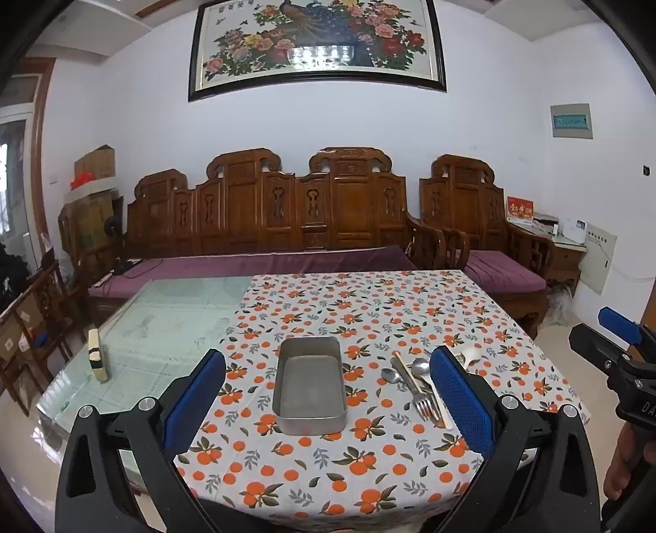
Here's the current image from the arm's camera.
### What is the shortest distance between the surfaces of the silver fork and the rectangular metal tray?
11.1 cm

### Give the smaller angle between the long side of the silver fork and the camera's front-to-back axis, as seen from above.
10 deg

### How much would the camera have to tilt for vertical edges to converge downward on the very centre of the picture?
68 deg

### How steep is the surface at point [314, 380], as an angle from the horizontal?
1 deg

